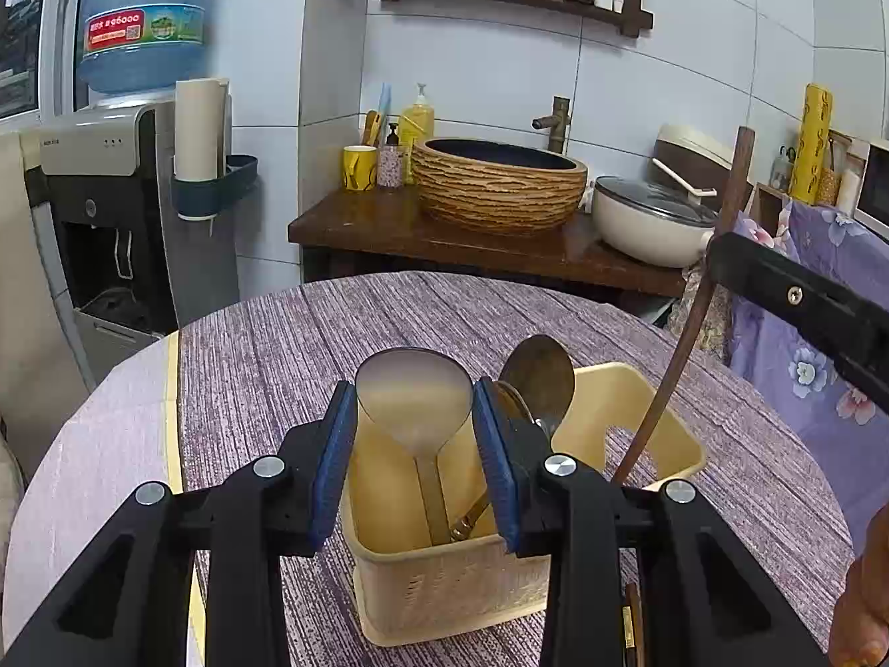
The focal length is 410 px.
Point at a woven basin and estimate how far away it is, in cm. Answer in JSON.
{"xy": [500, 190], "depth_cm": 70.0}
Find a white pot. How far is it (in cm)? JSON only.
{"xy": [652, 223], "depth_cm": 64.8}
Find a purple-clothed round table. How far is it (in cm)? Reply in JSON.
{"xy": [292, 344], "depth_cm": 41.9}
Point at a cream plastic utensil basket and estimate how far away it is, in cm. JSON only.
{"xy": [446, 590], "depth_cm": 12.0}
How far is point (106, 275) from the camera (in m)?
0.68
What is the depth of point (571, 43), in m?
0.90
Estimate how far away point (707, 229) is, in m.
0.63
